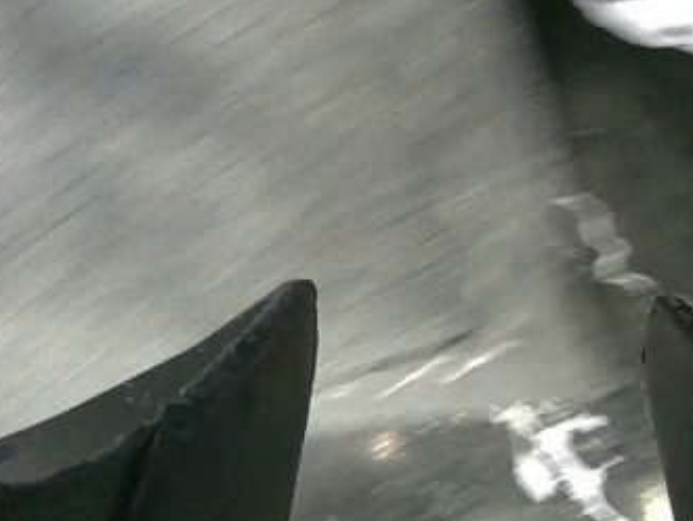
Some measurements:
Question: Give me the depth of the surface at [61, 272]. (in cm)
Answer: Approx. 23.8 cm.

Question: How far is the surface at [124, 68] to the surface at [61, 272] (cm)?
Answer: Approx. 6.6 cm.

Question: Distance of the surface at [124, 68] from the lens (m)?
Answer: Approx. 0.199 m.

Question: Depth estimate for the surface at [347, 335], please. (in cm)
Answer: Approx. 21.6 cm.

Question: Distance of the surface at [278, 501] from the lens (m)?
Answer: Approx. 0.130 m.

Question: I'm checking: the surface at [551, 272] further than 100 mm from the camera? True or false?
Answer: True.

